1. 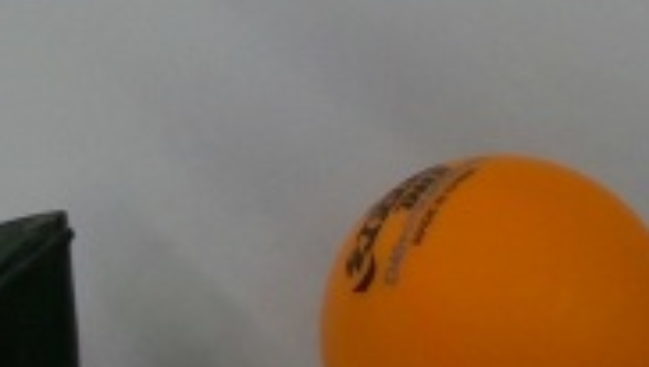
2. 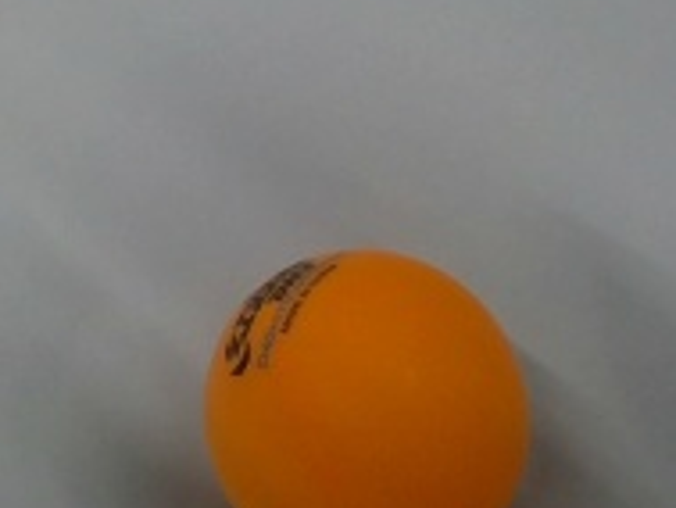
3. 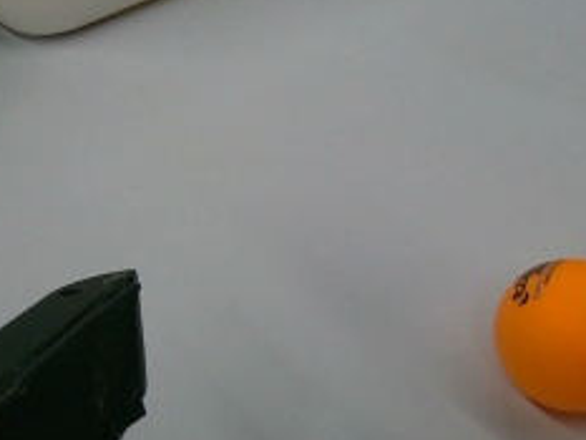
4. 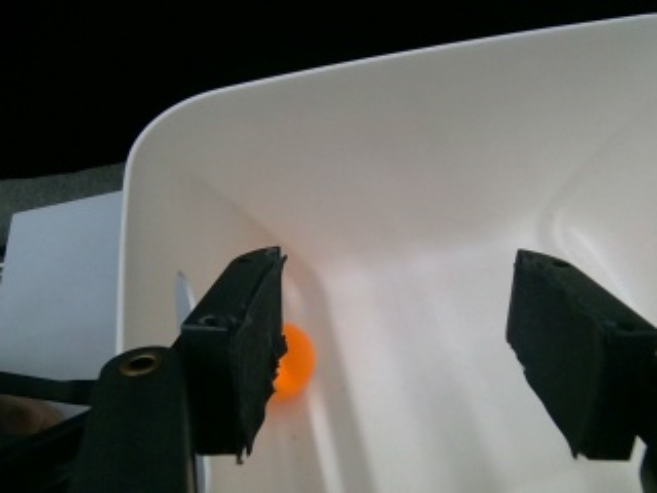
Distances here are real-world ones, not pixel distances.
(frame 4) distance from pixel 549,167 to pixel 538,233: 5.3 centimeters
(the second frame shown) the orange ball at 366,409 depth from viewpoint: 8.7 centimeters
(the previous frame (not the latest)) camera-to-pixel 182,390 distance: 16.4 centimeters
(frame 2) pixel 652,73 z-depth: 15.5 centimeters
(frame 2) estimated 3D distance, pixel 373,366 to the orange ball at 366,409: 0.5 centimeters
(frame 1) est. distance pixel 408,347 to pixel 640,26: 8.2 centimeters
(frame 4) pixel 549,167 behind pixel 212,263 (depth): 5.1 centimeters
